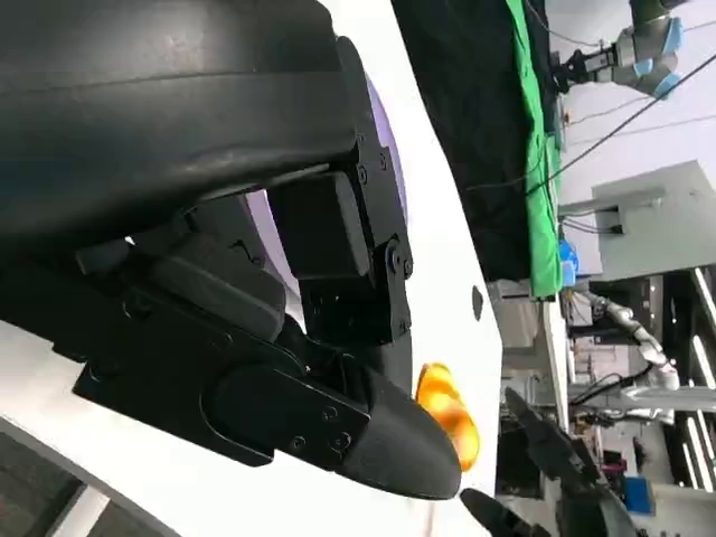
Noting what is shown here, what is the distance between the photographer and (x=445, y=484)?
9.6 centimetres

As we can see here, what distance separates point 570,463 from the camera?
1.041 ft

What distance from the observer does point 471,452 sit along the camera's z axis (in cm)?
37.9

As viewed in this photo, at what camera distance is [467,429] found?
38.6 centimetres
